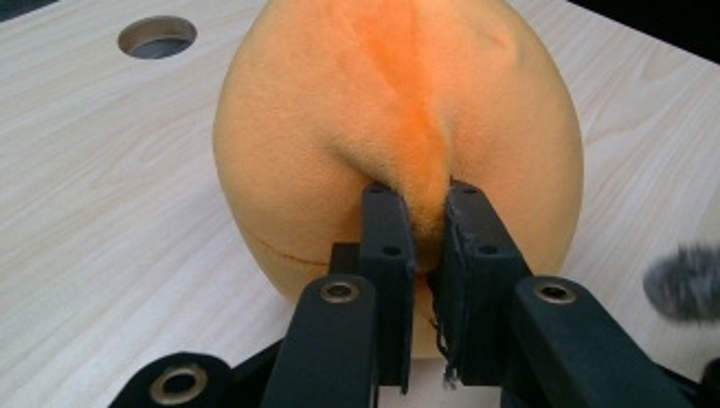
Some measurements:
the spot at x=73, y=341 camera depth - 7.5 inches
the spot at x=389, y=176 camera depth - 3.8 inches
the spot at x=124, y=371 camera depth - 7.2 inches
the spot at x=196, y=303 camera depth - 8.0 inches
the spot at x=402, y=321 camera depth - 3.1 inches
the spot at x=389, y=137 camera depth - 3.8 inches
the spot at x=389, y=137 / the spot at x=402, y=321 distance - 1.5 inches
